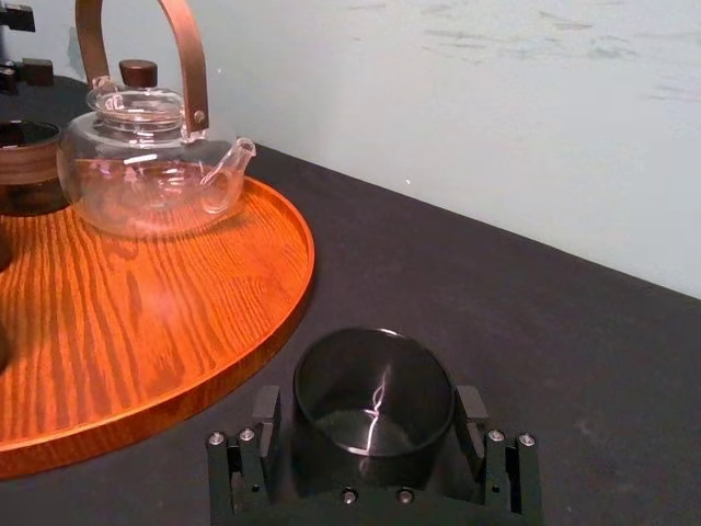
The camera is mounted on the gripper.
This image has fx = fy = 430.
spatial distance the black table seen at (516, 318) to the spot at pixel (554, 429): 95 mm
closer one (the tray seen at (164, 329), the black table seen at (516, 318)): the tray
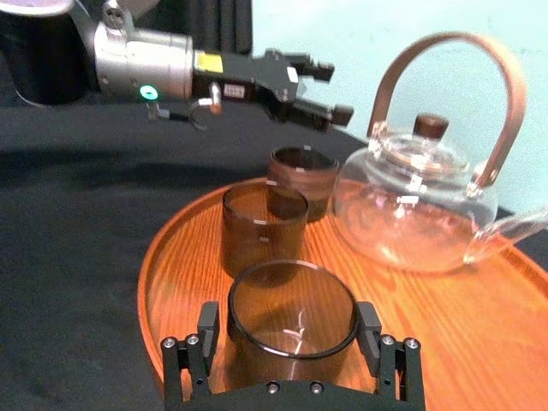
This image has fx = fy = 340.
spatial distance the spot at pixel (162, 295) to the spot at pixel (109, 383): 66 mm
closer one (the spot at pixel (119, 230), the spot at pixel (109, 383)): the spot at pixel (109, 383)
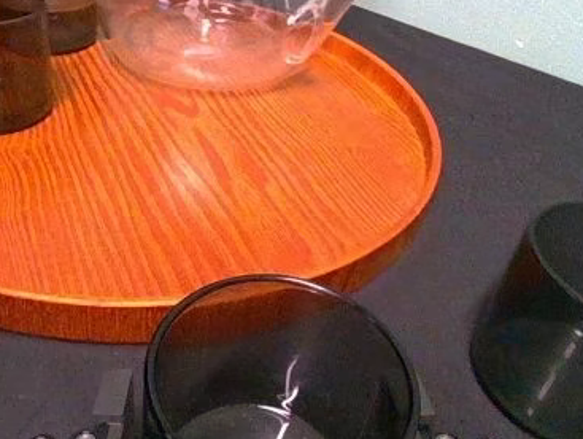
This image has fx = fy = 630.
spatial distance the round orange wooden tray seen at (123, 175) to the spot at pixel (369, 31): 294 mm
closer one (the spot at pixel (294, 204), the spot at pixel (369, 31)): the spot at pixel (294, 204)
